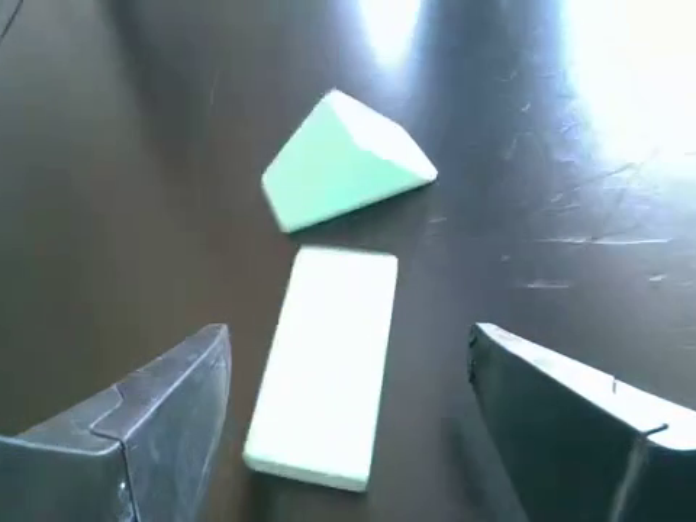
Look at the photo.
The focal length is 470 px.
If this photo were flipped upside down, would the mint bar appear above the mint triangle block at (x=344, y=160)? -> yes
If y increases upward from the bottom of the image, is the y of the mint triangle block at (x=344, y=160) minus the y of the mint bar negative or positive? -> positive
